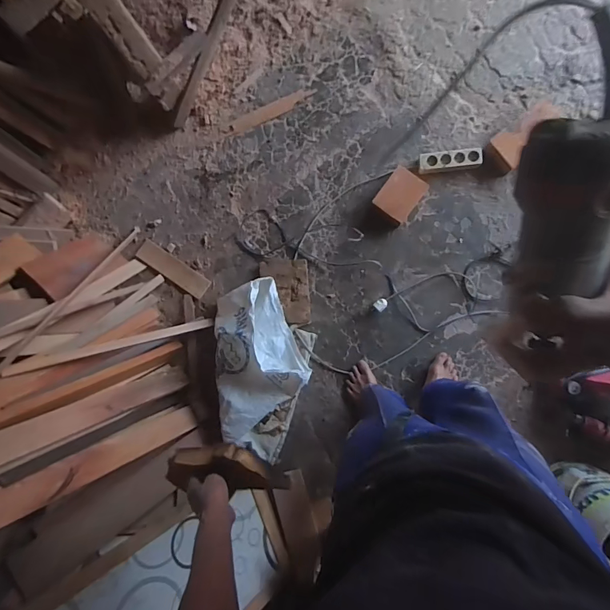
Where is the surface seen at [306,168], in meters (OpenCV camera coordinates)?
(0.007, -0.490, 1.372)

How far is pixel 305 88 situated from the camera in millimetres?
1394

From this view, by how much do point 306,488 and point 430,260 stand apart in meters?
0.90

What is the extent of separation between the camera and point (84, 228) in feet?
4.77

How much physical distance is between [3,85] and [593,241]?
5.705ft

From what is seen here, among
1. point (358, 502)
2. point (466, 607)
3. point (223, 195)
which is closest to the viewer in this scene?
point (466, 607)

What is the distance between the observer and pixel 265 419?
1.33m

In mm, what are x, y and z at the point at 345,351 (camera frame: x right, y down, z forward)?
(143, 163, 1333)

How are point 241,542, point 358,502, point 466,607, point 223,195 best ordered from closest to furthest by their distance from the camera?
point 466,607, point 358,502, point 241,542, point 223,195

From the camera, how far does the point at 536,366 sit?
334 mm

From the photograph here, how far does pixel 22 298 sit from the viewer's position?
4.204ft

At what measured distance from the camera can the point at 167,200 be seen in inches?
56.08

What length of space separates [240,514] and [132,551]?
34.4 centimetres

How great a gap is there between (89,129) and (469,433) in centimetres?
160.7

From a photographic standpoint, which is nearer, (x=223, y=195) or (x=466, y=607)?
(x=466, y=607)

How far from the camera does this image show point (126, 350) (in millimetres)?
1265

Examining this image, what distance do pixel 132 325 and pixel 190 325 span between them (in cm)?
19.9

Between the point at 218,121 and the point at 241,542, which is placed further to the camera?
the point at 218,121

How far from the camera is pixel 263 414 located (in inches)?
50.46

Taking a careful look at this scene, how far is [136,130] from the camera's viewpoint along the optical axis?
143.6 cm

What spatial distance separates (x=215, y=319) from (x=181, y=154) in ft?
2.09

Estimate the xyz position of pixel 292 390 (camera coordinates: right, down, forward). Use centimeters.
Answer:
(-4.2, 28.2, 125.2)
